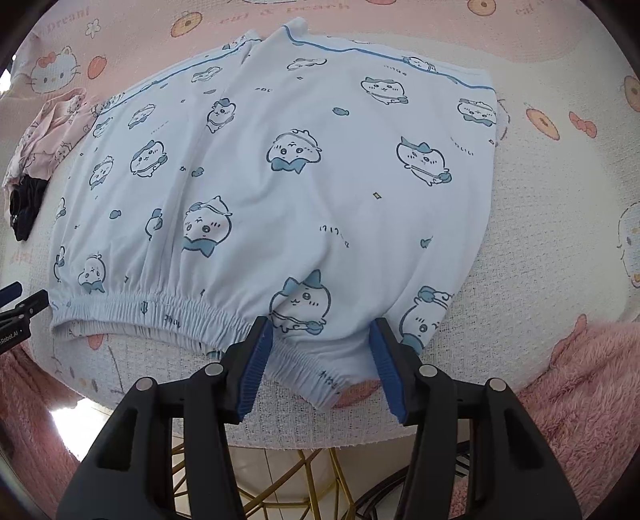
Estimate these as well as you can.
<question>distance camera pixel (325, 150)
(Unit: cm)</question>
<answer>The camera is 13.7 centimetres from pixel (325, 150).</answer>
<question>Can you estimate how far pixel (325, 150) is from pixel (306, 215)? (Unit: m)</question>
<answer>Straight line: 0.047 metres.</answer>
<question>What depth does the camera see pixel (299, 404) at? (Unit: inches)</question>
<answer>Roughly 4.4 inches from the viewpoint.</answer>
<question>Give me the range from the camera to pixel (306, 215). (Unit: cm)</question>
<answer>Around 12.5 centimetres.</answer>
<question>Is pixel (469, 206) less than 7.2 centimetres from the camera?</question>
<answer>nope</answer>
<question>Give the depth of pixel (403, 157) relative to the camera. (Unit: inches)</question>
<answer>Depth: 5.5 inches.</answer>
